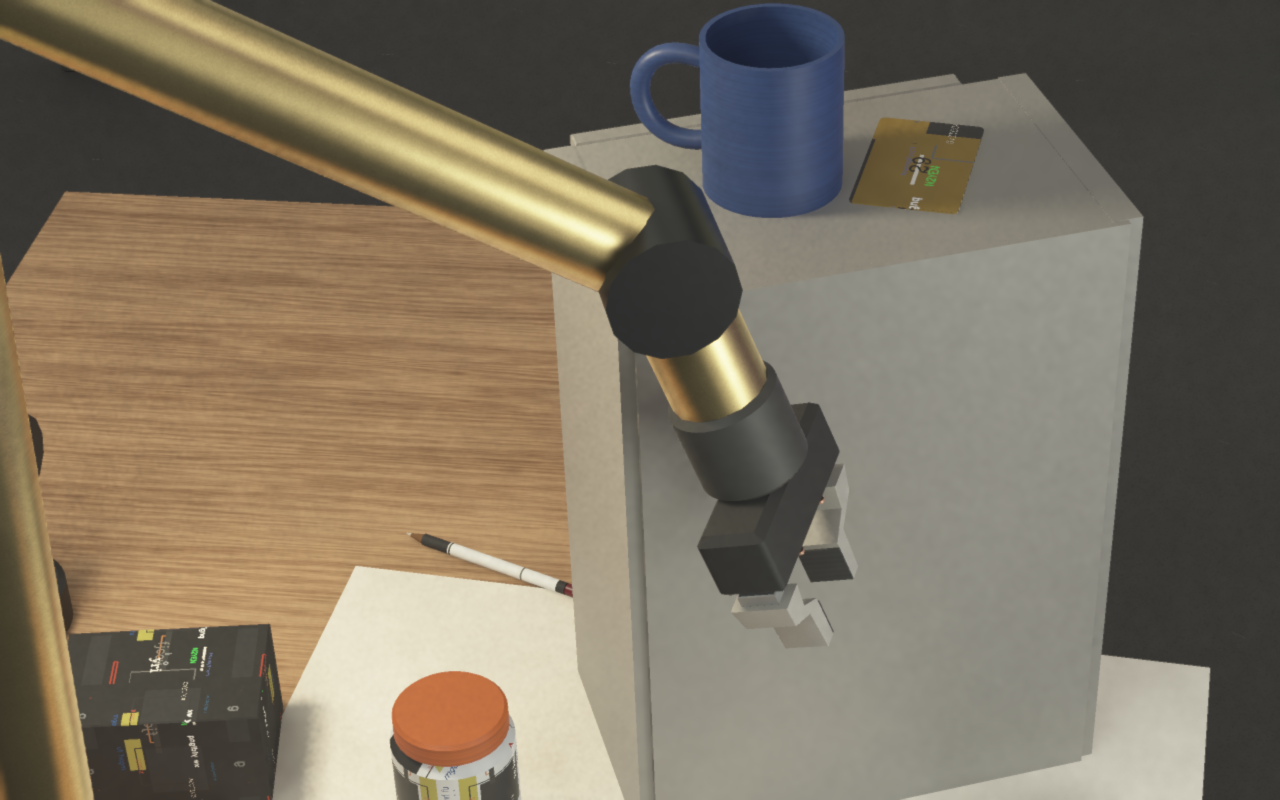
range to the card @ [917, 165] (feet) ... 4.1
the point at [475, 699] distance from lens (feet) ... 4.3
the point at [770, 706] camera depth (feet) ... 4.3
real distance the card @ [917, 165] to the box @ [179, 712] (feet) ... 1.6
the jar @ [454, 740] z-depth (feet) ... 4.2
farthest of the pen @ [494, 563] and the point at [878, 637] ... pen @ [494, 563]
